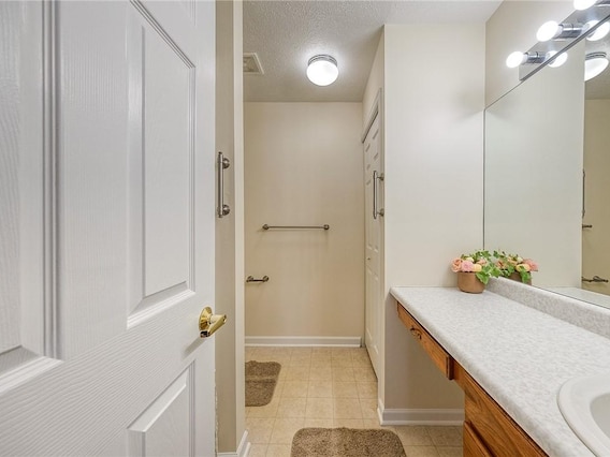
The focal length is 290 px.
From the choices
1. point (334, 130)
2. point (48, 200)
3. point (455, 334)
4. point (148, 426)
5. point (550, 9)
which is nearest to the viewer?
point (48, 200)

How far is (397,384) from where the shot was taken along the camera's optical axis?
1.68 meters

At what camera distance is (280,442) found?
1.53 meters

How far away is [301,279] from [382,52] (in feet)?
6.37

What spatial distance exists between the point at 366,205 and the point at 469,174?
1.01 metres

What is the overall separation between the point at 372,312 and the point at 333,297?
53 cm

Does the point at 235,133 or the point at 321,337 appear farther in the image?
the point at 321,337

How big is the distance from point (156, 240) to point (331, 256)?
2299mm

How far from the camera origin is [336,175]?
2750 mm

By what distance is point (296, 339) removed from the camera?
2.75m

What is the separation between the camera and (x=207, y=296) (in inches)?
30.0

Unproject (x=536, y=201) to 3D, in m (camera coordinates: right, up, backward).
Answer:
(1.08, 0.13, -1.29)

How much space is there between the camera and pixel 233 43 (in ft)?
4.23

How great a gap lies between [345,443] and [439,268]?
107 centimetres

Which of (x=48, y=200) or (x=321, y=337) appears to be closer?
(x=48, y=200)

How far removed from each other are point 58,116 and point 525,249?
1700 mm

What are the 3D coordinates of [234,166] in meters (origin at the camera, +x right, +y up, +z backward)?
(-0.31, 0.28, -1.32)

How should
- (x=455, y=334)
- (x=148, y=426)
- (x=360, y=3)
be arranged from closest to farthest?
(x=148, y=426) < (x=455, y=334) < (x=360, y=3)

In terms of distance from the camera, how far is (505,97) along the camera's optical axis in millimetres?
1459

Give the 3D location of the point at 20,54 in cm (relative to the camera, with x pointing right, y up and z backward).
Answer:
(-29, 18, -31)

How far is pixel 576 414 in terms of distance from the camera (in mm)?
512

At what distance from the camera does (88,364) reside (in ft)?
1.25

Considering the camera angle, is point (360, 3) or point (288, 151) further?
point (288, 151)
